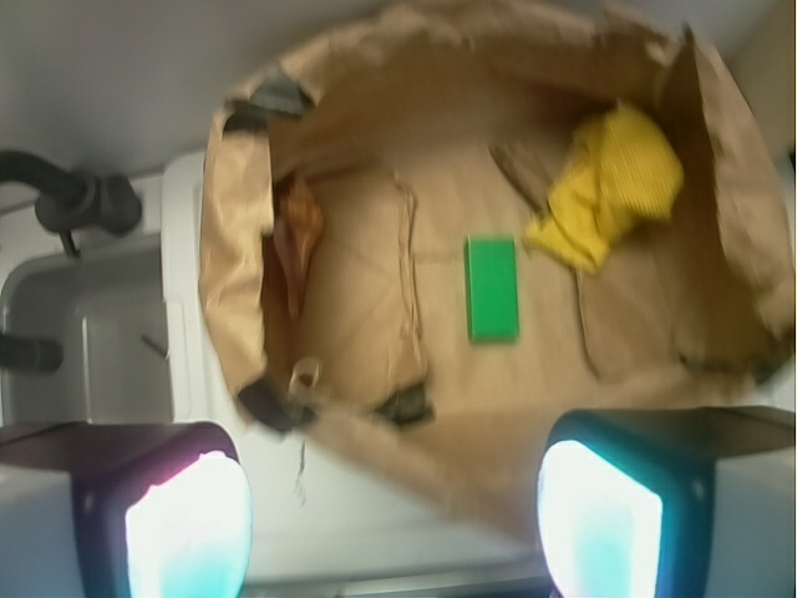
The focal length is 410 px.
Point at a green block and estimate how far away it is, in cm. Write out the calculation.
Position in the image: (491, 267)
Opposite edges: (489, 237), (494, 342)
Apparent size = sqrt((494 - 489)^2 + (342 - 237)^2) = 105 px
Physical size ≈ 6.3 cm
Depth = focal length * physical size / apparent size = 410 * 6.3 / 105 = 24.6 cm
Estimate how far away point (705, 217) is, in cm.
18.7
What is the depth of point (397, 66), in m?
0.207
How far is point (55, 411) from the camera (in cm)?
33.0
